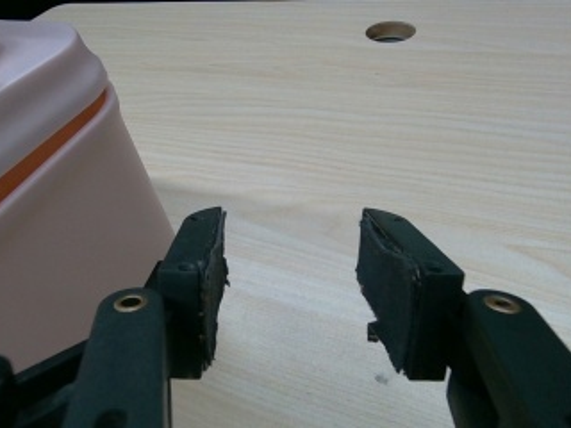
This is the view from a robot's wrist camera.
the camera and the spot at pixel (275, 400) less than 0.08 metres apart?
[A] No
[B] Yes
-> A
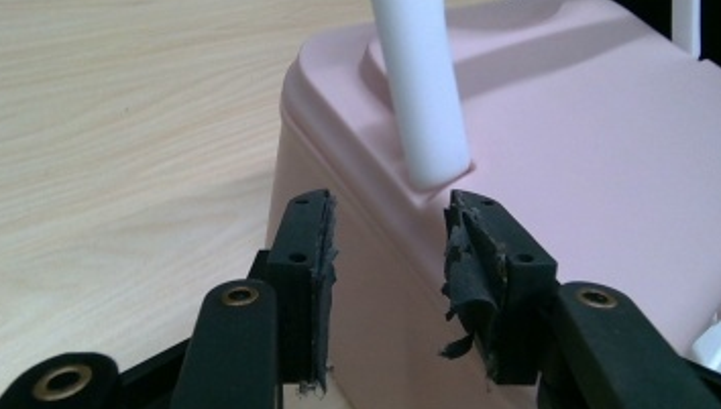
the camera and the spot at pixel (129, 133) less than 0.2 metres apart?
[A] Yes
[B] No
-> B
